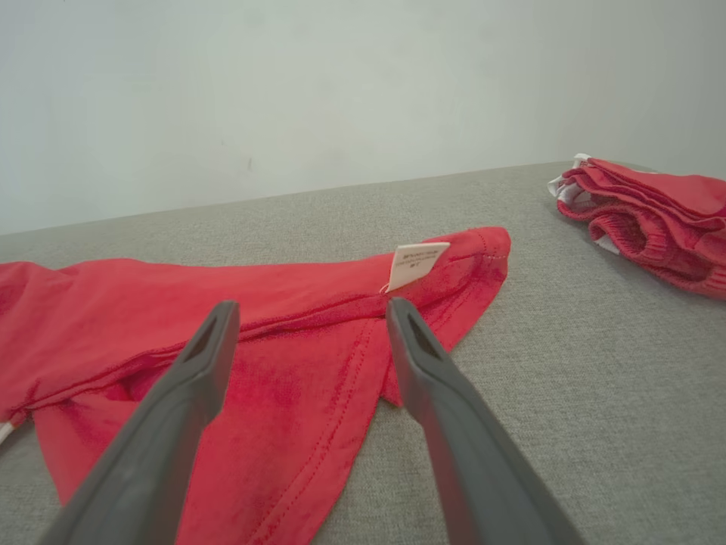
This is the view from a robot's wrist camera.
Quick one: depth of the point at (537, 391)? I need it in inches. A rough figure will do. 7
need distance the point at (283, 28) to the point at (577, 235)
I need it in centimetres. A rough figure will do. 44
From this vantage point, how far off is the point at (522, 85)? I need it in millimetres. 545
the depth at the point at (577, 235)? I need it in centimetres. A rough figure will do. 28
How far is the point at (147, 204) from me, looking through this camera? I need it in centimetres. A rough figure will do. 58
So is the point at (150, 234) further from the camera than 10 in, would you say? Yes.
